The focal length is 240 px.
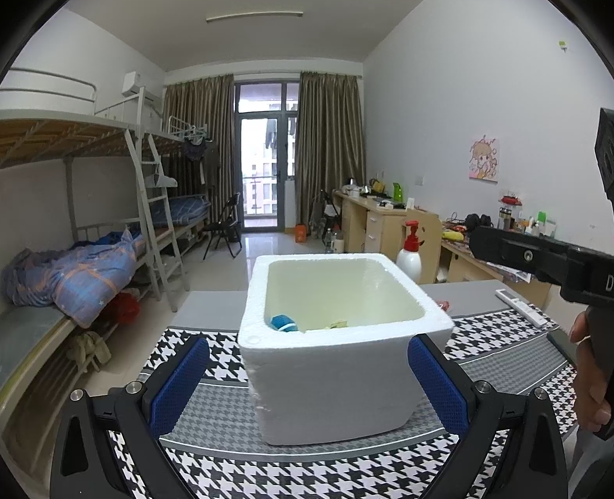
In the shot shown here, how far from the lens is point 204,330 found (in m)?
0.39

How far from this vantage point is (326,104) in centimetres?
332.2

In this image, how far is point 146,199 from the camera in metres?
1.39

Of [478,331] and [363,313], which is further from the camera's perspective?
[478,331]

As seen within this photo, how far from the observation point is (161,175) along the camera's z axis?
5.391 ft

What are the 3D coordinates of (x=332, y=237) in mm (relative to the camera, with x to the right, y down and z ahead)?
(313, -148, 2969)

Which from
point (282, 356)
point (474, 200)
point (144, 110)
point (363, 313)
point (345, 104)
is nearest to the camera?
point (282, 356)

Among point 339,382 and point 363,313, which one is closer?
point 339,382

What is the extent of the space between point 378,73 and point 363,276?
11.905 ft

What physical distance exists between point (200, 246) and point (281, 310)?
10.747ft

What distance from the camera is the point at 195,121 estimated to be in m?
3.16

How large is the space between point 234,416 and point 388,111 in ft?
10.80

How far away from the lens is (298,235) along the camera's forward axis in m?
3.45

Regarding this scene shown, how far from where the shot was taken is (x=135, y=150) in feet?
4.54

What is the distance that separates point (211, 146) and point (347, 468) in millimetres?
3694

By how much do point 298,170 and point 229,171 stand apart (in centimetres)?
106.6

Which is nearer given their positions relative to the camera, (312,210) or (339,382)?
(339,382)

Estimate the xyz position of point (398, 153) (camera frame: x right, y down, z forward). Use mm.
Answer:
(1070, -1146, 2529)

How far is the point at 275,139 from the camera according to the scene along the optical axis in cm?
361.5

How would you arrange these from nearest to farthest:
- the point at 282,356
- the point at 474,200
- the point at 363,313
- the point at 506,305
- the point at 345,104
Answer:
1. the point at 282,356
2. the point at 363,313
3. the point at 506,305
4. the point at 474,200
5. the point at 345,104

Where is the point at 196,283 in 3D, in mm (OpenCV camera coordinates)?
(-1090, 319, 2172)

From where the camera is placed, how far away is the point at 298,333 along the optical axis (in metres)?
0.16

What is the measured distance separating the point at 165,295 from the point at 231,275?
721 millimetres
